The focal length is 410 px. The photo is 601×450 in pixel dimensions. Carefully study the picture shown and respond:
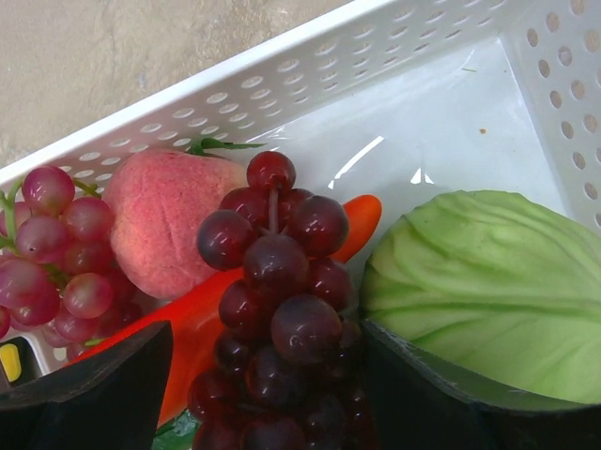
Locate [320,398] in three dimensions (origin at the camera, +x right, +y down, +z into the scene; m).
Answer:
(0.006, 0.053, 0.124)

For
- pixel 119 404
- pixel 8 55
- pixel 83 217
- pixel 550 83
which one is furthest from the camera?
pixel 8 55

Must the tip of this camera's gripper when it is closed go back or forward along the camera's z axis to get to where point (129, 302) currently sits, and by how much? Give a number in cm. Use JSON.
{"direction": "forward", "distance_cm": 3.0}

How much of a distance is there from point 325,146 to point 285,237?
0.107 m

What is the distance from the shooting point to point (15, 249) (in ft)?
0.460

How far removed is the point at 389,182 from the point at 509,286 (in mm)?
93

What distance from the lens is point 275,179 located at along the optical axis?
0.144 metres

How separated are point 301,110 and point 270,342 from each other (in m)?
0.126

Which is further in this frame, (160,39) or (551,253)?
(160,39)

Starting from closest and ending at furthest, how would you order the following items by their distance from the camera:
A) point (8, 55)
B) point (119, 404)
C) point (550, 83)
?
1. point (119, 404)
2. point (550, 83)
3. point (8, 55)

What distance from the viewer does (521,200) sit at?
15.6cm

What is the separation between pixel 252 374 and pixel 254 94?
110 mm

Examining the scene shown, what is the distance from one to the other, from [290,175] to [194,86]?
47mm

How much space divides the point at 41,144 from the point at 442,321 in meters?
0.243

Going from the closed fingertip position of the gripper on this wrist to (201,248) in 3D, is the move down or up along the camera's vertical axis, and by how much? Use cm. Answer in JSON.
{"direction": "up", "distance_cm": 3.0}

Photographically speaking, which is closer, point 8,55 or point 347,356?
point 347,356

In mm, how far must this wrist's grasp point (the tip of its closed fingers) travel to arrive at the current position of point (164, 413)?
50

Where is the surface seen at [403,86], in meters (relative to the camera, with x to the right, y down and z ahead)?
(0.052, -0.071, 0.214)

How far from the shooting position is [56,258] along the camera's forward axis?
5.74 inches

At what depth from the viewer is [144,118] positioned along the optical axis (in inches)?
5.89

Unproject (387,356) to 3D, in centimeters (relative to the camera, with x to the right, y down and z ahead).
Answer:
(2.3, 3.5, 10.9)

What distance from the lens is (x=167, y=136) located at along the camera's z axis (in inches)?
6.79

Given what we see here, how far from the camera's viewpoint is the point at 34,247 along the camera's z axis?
0.453ft

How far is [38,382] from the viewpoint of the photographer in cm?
8.0

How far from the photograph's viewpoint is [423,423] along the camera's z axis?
0.278 ft

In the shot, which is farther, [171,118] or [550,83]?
[550,83]

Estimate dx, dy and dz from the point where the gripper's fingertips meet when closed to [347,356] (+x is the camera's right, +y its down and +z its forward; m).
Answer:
(0.028, 0.003, -0.019)
